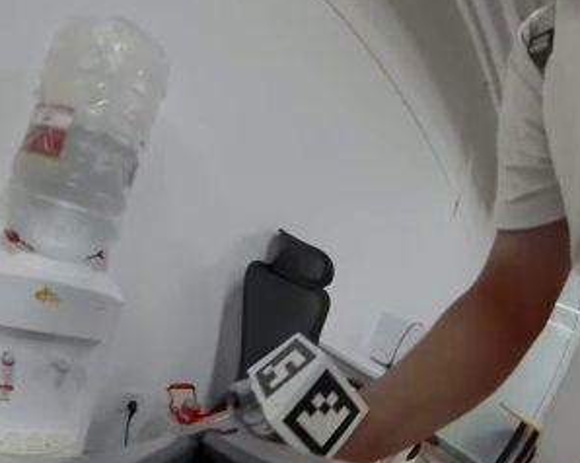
Please determine whether point (359, 146) is closer to the camera than point (176, 407).
Answer: no
how much behind point (359, 419) is point (102, 314)
Answer: Taking point (359, 419) as the reference, point (102, 314) is farther away by 26.3 cm.
Which is at less depth: point (308, 399) or point (145, 107)?
Answer: For point (308, 399) versus point (145, 107), closer to the camera is point (308, 399).
Q: distance between point (176, 407) and point (145, 107)?
Answer: The actual distance between point (176, 407) and point (145, 107) is close to 84.0 cm.
